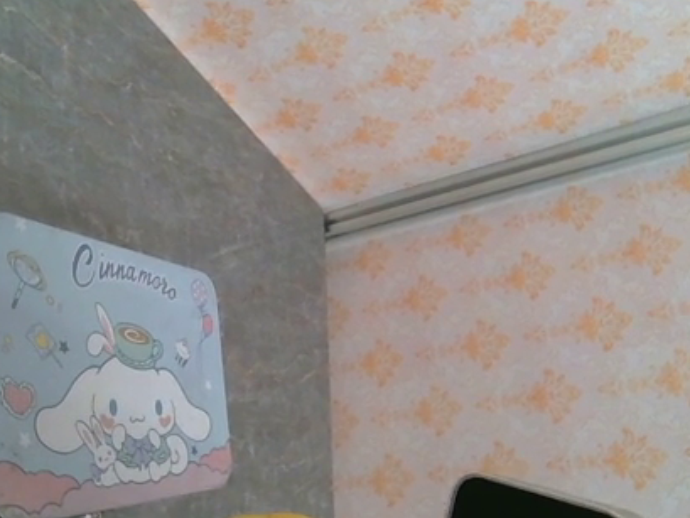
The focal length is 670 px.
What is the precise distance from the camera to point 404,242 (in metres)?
0.878

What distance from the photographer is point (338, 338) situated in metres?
0.856

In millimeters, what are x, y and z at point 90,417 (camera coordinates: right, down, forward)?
(-115, 71, 284)

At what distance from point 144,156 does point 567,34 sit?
1.378 ft

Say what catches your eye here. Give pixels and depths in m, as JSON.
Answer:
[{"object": "pale blue cartoon-printed tin", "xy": [49, 370], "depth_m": 0.269}]

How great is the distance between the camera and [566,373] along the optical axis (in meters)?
0.729

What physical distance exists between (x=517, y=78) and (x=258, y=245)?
316mm

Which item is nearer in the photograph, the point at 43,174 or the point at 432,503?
the point at 43,174

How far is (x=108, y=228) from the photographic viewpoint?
1.456 ft

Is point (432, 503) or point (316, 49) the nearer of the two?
point (316, 49)

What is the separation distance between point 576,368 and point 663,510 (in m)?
0.156

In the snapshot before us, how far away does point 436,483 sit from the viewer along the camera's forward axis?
28.67 inches

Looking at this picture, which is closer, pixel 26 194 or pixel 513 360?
pixel 26 194

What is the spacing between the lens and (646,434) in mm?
675

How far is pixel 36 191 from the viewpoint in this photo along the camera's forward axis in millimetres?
388

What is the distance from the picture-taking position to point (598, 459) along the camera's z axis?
0.680 meters

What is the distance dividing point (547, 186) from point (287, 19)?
37.7cm

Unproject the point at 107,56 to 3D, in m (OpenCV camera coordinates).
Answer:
(-0.179, -0.153, 0.492)
